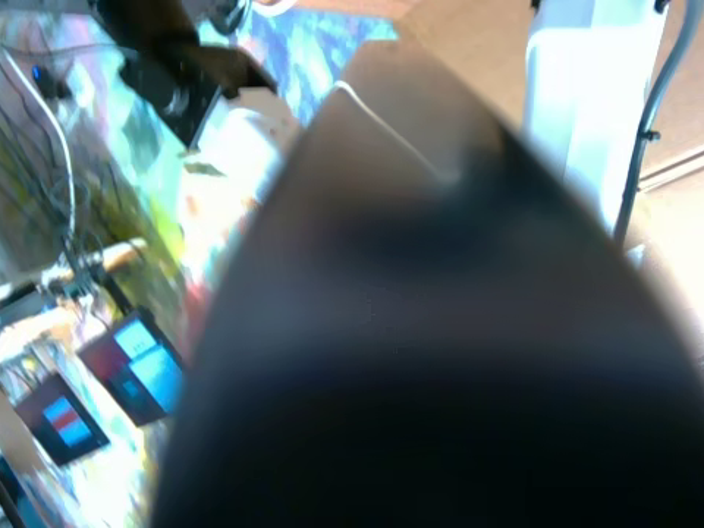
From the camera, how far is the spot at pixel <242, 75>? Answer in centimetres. 35.4 cm.
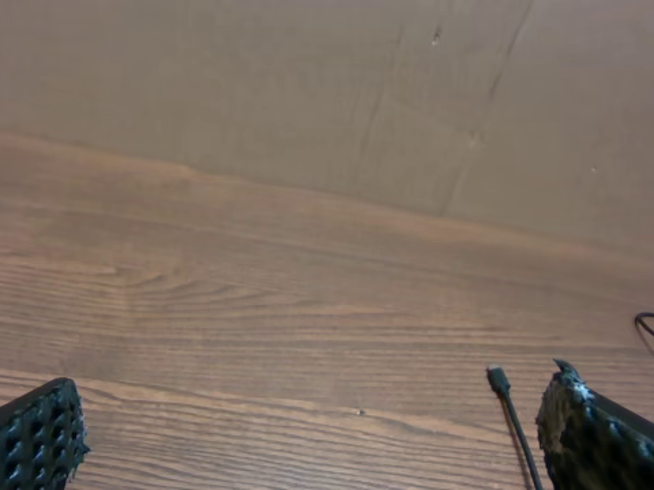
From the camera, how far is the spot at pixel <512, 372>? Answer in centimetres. 39.4 cm.
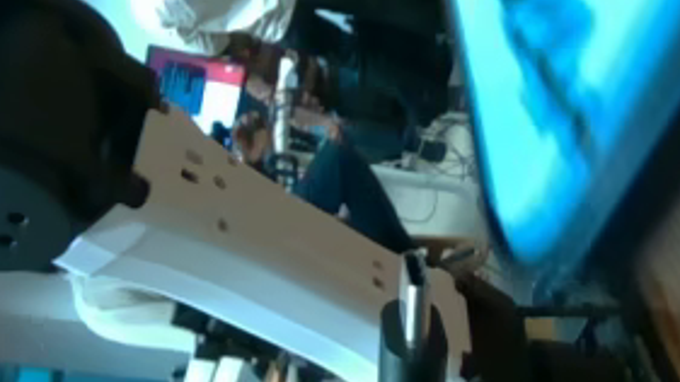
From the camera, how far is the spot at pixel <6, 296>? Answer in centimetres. 493.0 cm.
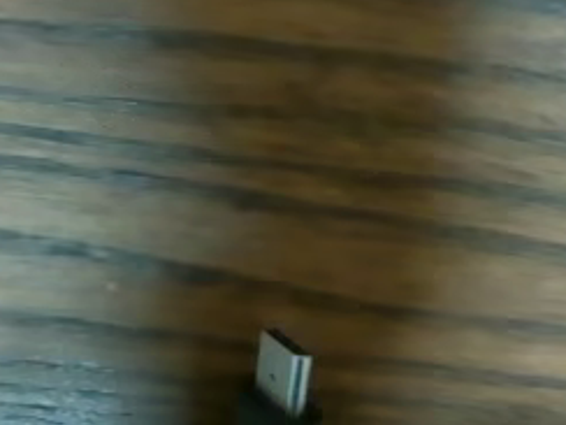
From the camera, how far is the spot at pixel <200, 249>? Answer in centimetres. 8.6 cm.
